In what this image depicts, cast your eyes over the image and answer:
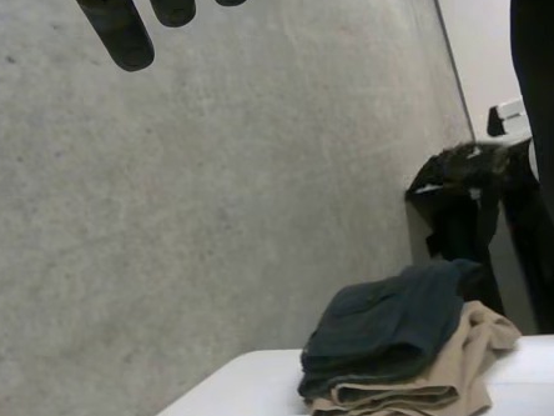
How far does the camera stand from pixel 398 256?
1638 mm

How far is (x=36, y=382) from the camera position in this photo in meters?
0.707

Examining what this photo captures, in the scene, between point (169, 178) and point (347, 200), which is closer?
point (169, 178)

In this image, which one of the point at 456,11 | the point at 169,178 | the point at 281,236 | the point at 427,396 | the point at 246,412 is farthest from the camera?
the point at 456,11

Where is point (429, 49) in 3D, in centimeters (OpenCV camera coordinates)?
(75.7, -78.7, 232.7)

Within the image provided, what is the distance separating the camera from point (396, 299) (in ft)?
2.028

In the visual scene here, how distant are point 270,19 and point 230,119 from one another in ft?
1.218

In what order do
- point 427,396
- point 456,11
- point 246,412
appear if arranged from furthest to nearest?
point 456,11
point 246,412
point 427,396

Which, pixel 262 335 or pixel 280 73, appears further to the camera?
pixel 280 73

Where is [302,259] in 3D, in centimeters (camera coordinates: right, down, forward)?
(6.5, 12.5, 121.6)

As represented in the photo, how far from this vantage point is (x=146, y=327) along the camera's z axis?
85.2 centimetres

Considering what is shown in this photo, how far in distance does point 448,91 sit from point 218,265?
1.898 meters

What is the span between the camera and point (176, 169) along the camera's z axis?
959 mm

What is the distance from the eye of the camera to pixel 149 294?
2.837ft

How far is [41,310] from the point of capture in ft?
2.387

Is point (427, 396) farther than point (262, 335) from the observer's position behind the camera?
No

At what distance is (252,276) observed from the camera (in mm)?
1071

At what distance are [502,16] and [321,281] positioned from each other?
1813 millimetres

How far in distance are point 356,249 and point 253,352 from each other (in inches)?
21.68

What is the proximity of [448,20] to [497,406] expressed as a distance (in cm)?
230.5

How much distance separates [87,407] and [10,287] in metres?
0.208

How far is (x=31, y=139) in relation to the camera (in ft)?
2.477

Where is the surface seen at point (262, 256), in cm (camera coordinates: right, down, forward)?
(-3.0, 10.7, 110.7)
